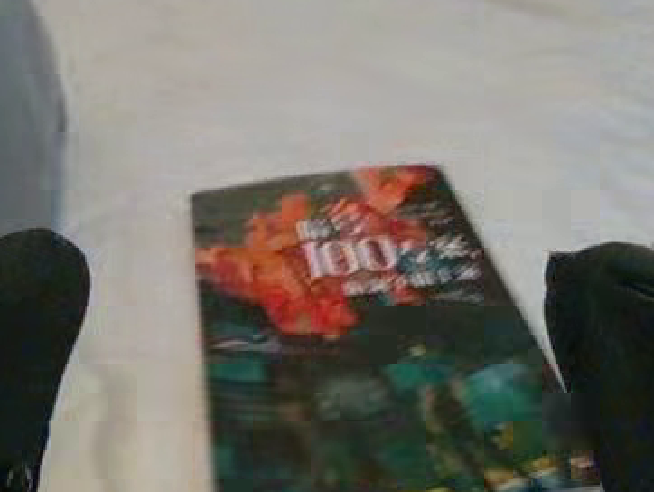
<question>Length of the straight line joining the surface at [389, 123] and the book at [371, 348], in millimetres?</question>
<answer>220 millimetres</answer>
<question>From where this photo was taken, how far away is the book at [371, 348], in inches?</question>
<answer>12.9 inches</answer>
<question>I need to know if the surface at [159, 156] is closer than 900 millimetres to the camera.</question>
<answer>yes</answer>
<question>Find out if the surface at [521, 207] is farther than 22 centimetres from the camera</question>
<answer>yes</answer>
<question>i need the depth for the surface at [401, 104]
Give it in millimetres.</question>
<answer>529 millimetres</answer>
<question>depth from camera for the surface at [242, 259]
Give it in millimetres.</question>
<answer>369 millimetres</answer>
